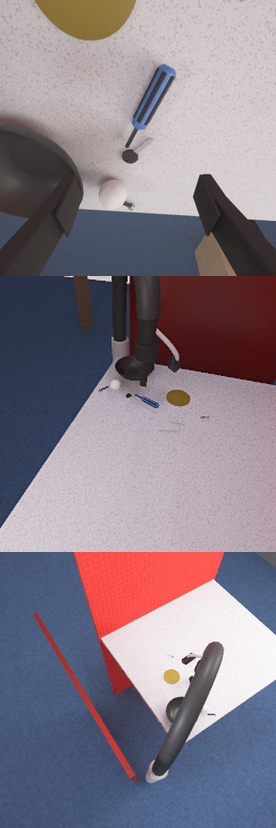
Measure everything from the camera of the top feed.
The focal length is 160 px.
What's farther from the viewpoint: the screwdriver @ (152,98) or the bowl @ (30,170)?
The bowl sits farther back.
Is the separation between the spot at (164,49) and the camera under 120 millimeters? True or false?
false
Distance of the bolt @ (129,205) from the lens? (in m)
Looks like 0.279 meters.
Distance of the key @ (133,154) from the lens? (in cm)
I'd estimate 21.9 centimeters.
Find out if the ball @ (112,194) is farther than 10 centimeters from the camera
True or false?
true
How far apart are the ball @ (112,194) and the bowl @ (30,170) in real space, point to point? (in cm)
Roughly 13.6 centimeters in a straight line.
